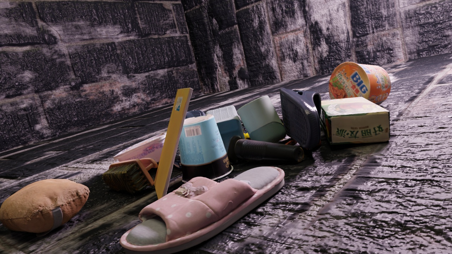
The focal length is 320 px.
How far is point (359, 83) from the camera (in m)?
0.899
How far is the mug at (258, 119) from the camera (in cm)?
76.7
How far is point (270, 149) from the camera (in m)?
0.636
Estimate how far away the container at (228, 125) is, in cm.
82.1
